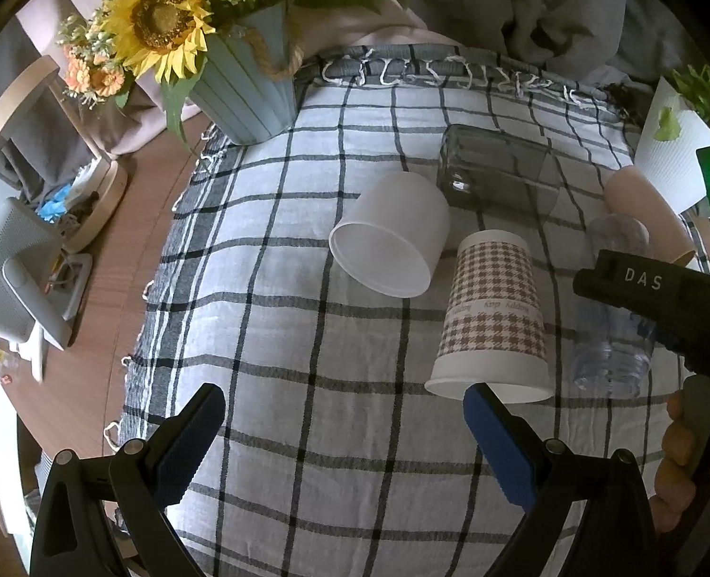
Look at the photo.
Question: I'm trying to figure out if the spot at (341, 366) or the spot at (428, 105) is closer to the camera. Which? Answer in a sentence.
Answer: Between the spot at (428, 105) and the spot at (341, 366), the nearer to the camera turns out to be the spot at (341, 366).

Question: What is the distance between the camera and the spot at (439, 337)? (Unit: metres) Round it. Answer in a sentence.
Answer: The distance from the camera to the spot at (439, 337) is 0.19 m.

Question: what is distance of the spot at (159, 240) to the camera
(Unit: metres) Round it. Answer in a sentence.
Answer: The camera sees the spot at (159, 240) at a depth of 0.28 m.

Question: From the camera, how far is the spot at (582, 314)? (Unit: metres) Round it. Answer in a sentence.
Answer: The spot at (582, 314) is at a depth of 0.18 m.

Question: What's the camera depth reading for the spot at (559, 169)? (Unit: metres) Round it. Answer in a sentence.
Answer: The spot at (559, 169) lies at roughly 0.24 m from the camera.

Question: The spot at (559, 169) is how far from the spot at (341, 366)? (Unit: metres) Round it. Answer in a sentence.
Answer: The spot at (341, 366) and the spot at (559, 169) sit about 0.30 m from each other.

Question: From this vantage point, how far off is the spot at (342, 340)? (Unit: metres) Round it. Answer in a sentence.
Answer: From the viewpoint of this photo, the spot at (342, 340) is 0.20 m away.

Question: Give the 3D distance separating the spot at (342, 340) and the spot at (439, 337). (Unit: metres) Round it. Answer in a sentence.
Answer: The spot at (439, 337) lies at a distance from the spot at (342, 340) of about 0.07 m.

